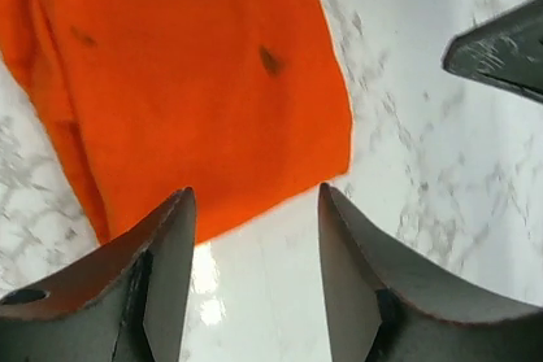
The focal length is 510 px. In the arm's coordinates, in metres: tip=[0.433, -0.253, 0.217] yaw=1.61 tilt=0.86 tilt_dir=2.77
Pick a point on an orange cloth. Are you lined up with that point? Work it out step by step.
Orange cloth: pixel (155, 16)
Where the gripper would land, going straight down: (135, 136)
Gap right in the image: about 0.015 m
Gap up in the image: about 0.073 m
Image right, in the arm's axes = (cos(yaw), sin(yaw)) = (cos(1.61), sin(1.61)) = (-0.039, 0.999)
Image up, in the arm's axes = (-sin(yaw), cos(yaw)) = (-0.999, -0.039)
Move = gap right * image right + gap up * image up = 0.015 * (-0.039, 0.999) + 0.073 * (-0.999, -0.039) = (-0.074, 0.012) m
New position = tip + move = (0.433, -0.253) + (-0.074, 0.012) = (0.359, -0.241) m
Length of the move = sqrt((-0.074)^2 + 0.012^2) = 0.075 m
Lined up (within 0.02 m)? 0.075 >= 0.02, so no
